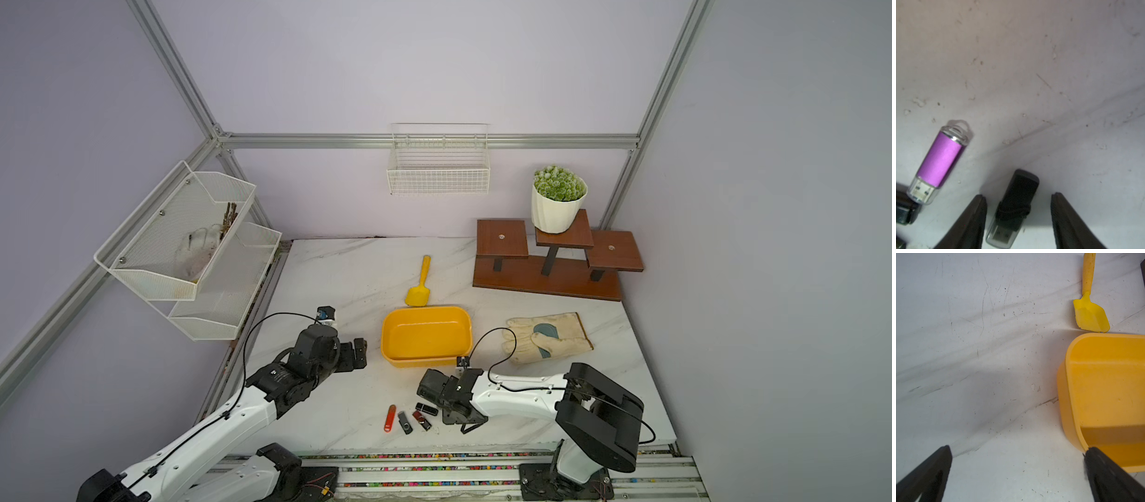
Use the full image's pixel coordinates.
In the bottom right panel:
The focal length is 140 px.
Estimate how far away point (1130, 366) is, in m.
0.270
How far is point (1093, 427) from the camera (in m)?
0.223
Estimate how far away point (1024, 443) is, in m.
0.206
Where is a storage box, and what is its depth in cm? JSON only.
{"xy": [1126, 390], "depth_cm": 25.3}
